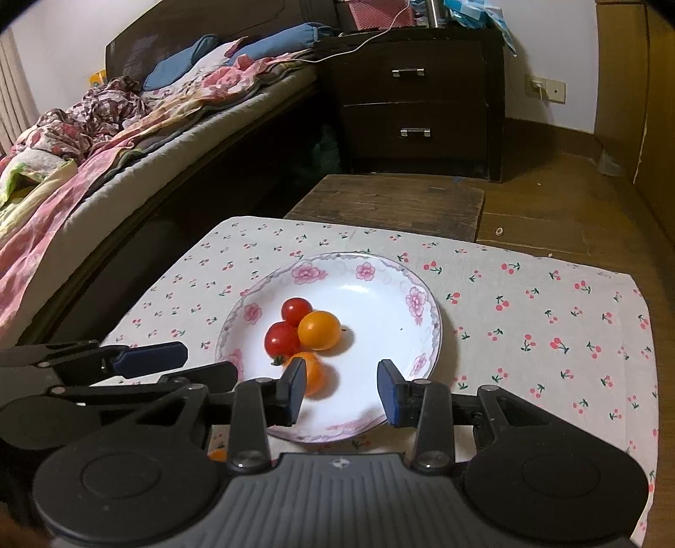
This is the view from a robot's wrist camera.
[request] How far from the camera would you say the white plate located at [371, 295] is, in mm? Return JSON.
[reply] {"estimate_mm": 296}
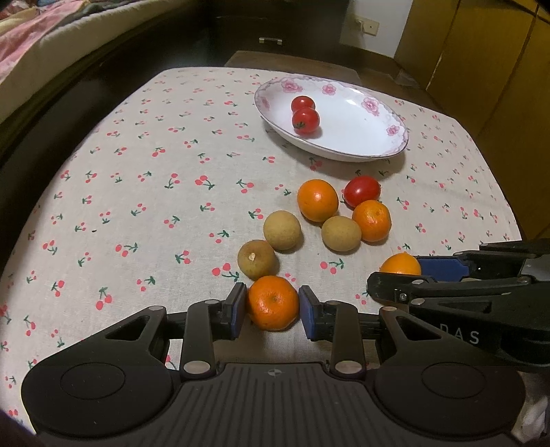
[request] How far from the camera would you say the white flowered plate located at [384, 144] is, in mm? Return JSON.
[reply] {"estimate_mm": 278}
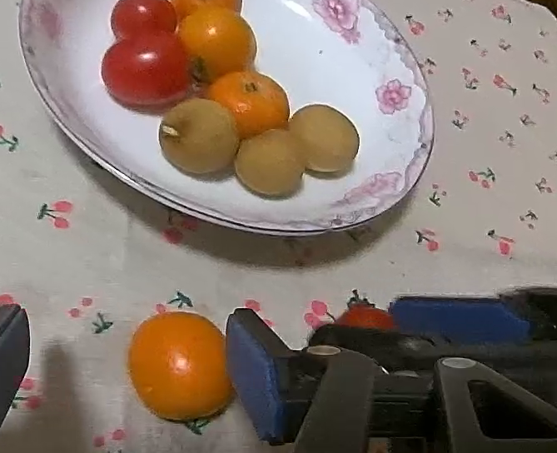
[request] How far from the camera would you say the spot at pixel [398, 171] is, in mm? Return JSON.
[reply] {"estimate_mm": 257}
